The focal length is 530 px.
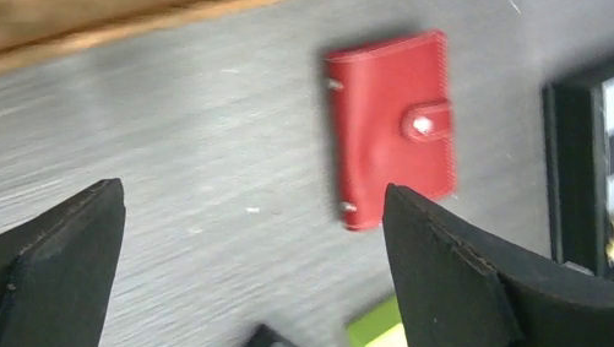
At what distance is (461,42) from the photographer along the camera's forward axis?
34.6cm

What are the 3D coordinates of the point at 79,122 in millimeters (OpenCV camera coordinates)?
(-106, -24, 237)

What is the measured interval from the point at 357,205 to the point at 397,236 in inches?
6.77

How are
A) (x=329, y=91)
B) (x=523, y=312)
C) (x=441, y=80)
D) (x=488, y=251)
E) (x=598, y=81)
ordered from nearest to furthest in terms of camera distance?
1. (x=523, y=312)
2. (x=488, y=251)
3. (x=329, y=91)
4. (x=441, y=80)
5. (x=598, y=81)

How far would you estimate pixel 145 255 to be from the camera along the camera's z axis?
0.271 meters

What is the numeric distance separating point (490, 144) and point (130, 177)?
0.825 feet

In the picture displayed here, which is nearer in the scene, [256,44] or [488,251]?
[488,251]

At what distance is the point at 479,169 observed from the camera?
38.4 cm

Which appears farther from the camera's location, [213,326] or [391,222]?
[213,326]

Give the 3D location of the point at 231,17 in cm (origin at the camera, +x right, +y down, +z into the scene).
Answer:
(-3.9, -7.9, 26.2)

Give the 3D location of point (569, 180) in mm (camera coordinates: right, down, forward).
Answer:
(194, 4, 412)

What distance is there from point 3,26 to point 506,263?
0.704ft

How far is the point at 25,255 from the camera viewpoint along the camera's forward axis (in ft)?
0.292

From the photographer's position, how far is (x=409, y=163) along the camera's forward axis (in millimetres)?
320

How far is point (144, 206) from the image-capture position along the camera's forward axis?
26.4cm

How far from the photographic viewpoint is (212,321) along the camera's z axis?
30.2cm

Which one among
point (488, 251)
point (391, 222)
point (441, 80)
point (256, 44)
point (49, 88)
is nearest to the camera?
point (488, 251)

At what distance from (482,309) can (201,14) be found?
6.35 inches

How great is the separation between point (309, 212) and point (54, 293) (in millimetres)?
223

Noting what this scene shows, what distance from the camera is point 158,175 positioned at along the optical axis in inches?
10.37

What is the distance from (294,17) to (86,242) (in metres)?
0.196

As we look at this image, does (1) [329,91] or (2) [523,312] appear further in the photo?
(1) [329,91]

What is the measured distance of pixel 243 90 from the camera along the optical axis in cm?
27.5
